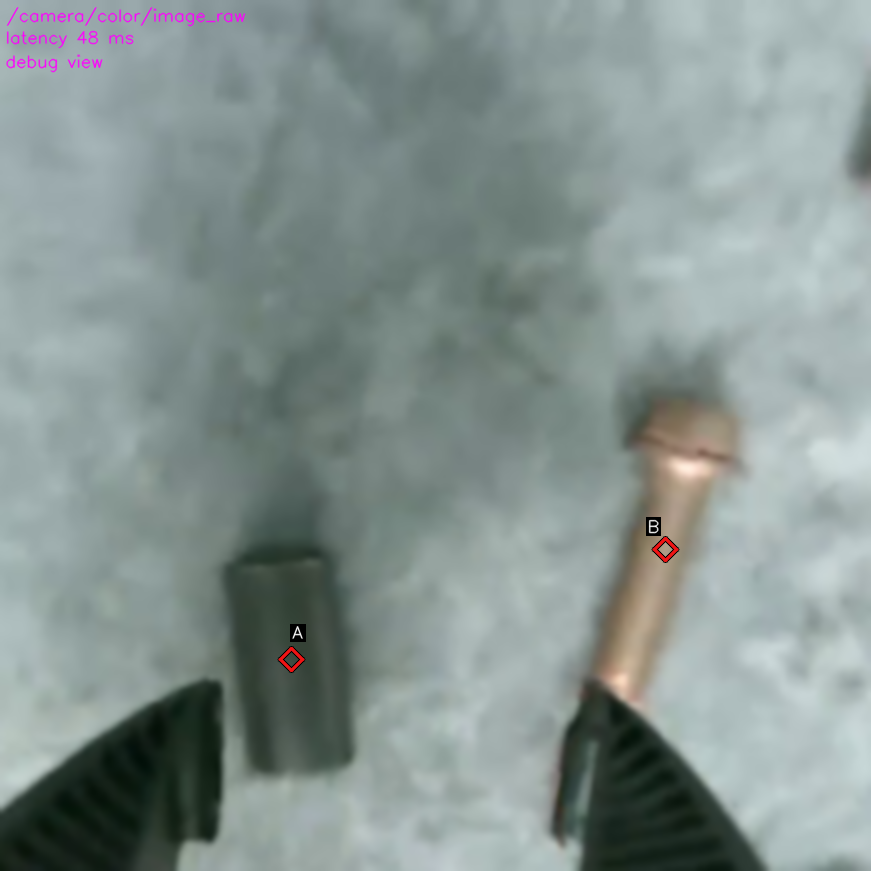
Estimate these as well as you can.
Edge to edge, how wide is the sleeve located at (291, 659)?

1.8 centimetres

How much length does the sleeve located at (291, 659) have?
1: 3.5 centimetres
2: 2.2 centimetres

1

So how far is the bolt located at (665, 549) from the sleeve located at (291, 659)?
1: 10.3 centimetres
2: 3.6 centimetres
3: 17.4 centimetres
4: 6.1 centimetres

4

